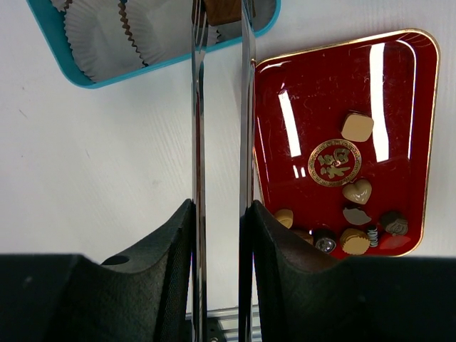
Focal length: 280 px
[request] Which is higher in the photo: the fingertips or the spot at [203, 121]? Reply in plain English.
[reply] The spot at [203, 121] is higher in the photo.
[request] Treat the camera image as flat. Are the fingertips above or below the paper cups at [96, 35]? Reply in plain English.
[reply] In the camera image, the fingertips are below the paper cups at [96, 35].
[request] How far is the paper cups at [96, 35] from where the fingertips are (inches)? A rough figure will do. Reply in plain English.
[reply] Distance is 9 inches.
